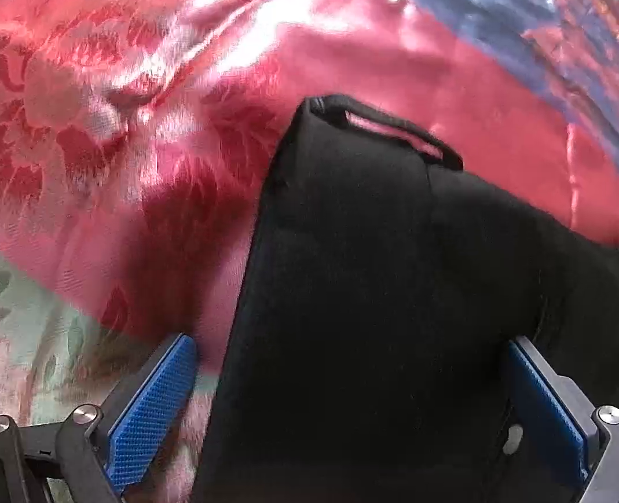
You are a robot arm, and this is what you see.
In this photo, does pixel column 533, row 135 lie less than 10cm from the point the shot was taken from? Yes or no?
no
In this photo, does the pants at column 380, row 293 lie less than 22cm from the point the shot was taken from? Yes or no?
yes
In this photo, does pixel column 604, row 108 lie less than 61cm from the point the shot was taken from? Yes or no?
yes
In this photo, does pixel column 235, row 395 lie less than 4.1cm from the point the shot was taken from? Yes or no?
no
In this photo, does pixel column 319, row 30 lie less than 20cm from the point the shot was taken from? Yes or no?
yes
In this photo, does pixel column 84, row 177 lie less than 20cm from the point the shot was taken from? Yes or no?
yes
